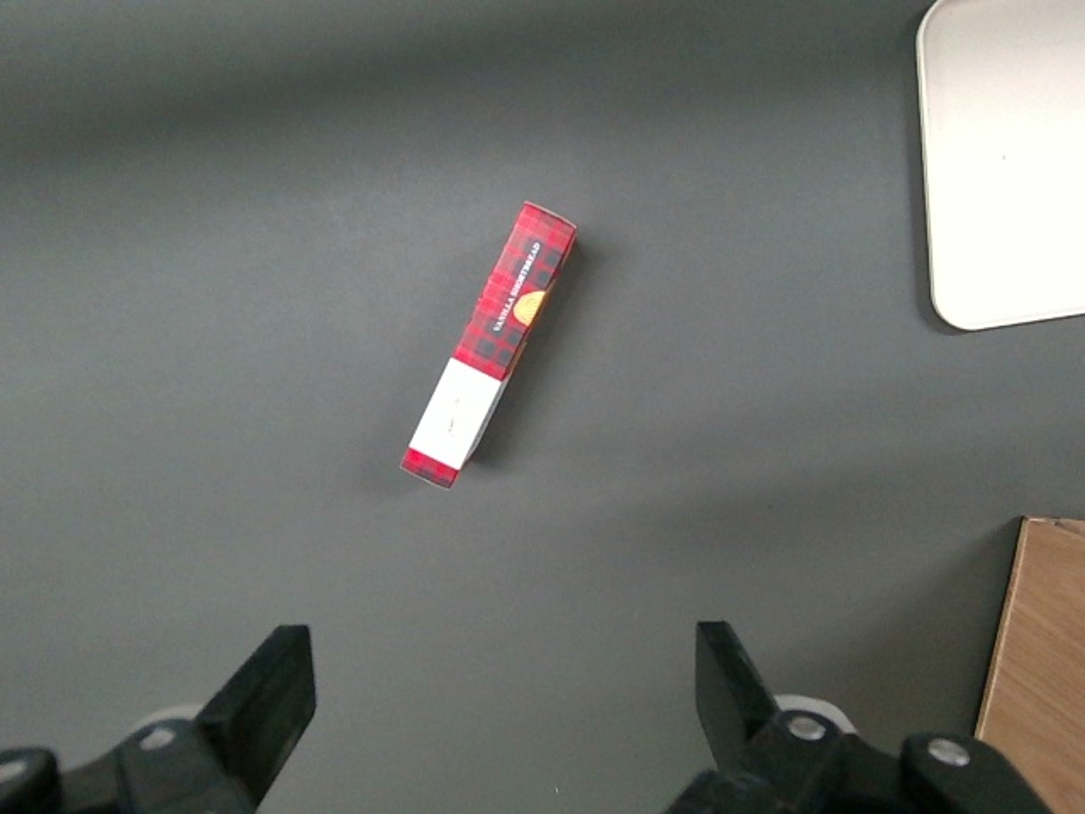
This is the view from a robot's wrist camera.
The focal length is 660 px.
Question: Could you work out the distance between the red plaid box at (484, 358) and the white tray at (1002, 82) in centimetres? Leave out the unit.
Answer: 45.7

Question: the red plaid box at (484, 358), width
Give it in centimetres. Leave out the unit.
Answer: 4.2

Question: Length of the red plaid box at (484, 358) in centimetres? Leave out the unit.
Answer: 21.3

